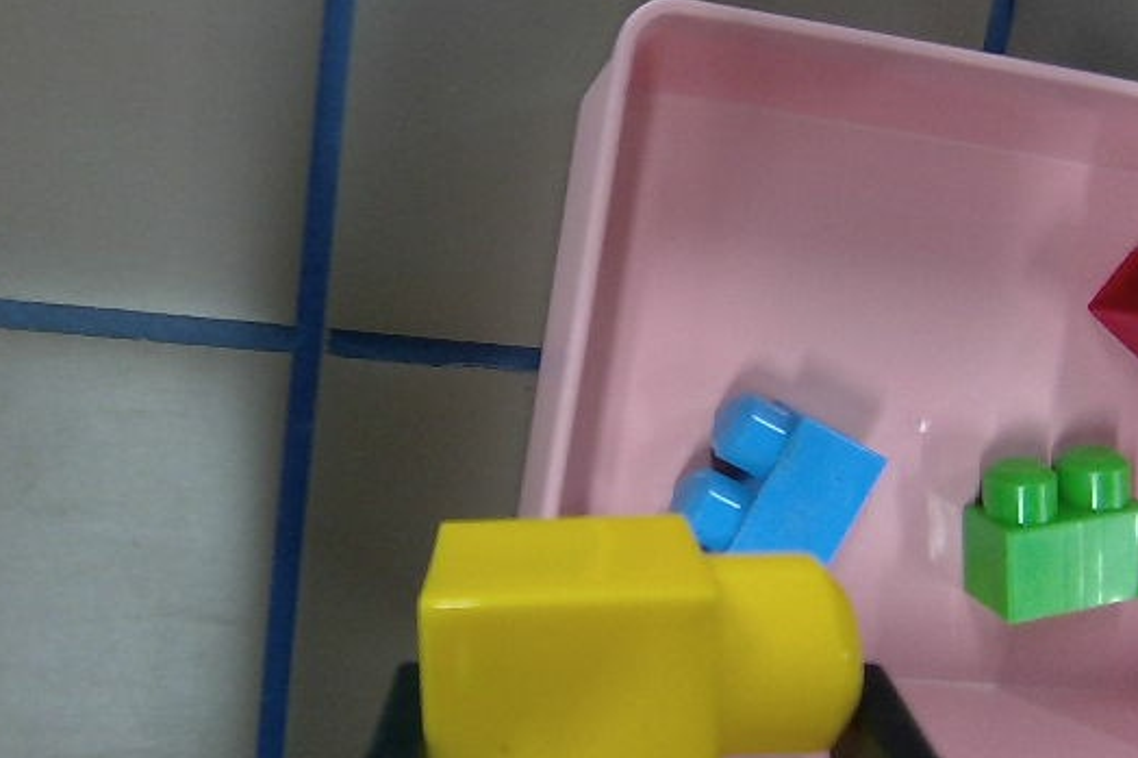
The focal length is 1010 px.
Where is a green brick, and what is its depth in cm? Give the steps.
Pixel: (1056, 537)
Edges: (1045, 465), (1068, 611)
Span in the image = sqrt((1068 - 1045)^2 + (611 - 465)^2) = 148 px
Actual span ≈ 5.7 cm
Depth = focal length * actual span / span in the image = 1010 * 5.7 / 148 = 38.9 cm
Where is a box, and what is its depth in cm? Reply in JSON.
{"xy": [867, 231], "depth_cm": 38.9}
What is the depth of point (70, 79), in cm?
34.0
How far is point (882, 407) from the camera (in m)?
0.401
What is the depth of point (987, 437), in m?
0.410
